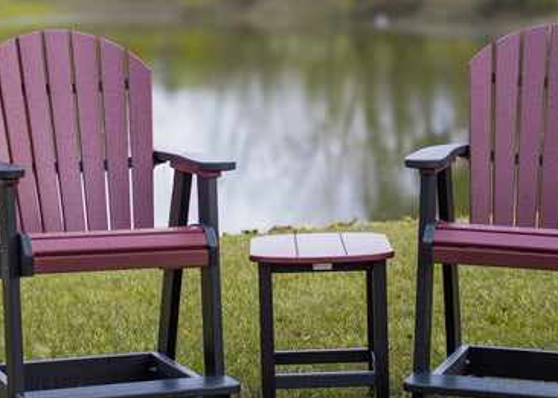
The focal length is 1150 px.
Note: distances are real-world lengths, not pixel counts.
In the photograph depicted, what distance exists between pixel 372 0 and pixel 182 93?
655 inches

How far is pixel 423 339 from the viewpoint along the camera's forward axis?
3.12m

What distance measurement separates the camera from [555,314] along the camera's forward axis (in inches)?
167

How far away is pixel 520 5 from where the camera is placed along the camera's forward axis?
1170 inches

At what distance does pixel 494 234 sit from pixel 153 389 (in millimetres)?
997

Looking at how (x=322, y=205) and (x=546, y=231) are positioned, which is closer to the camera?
(x=546, y=231)

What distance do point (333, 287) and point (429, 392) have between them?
171 centimetres

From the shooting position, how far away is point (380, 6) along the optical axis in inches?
1306

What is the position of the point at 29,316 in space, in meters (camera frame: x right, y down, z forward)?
(-0.94, 0.44, 4.38)

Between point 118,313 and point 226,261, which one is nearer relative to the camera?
point 118,313

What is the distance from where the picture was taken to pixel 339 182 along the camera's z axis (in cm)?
1131

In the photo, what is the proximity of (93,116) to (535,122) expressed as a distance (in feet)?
4.38

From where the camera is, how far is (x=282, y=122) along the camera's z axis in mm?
15460

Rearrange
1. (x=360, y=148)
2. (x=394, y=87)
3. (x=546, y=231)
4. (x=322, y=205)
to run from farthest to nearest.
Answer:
(x=394, y=87) > (x=360, y=148) > (x=322, y=205) > (x=546, y=231)

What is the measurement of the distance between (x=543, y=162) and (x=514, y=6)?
89.6ft

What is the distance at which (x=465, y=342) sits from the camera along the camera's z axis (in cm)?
398

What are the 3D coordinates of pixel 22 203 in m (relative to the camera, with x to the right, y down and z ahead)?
(-0.73, 0.01, 3.29)

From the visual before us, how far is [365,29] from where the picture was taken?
1235 inches

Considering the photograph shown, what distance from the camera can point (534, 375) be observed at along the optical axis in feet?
11.0

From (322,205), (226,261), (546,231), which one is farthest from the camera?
(322,205)

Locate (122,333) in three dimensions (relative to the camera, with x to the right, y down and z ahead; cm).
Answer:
(-55, 48, 409)

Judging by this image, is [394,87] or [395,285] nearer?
[395,285]

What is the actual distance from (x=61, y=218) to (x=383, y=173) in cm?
837
